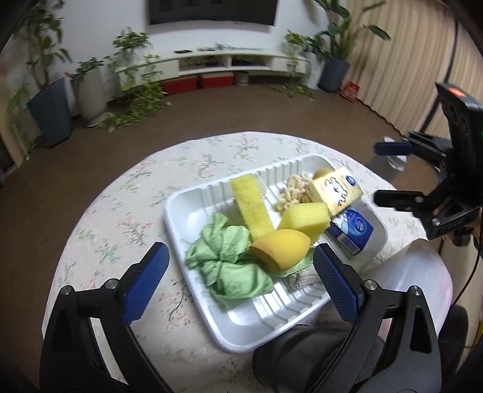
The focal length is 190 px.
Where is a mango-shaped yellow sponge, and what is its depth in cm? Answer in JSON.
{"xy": [280, 248], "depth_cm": 14.7}
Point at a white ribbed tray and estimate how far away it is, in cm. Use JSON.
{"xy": [193, 211], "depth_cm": 24.1}
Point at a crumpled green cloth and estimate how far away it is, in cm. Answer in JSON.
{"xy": [229, 266], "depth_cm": 16.0}
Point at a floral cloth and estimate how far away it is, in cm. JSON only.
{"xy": [120, 217], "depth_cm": 22.2}
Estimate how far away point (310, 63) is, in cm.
171.3
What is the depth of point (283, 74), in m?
2.03
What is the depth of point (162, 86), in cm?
138.6
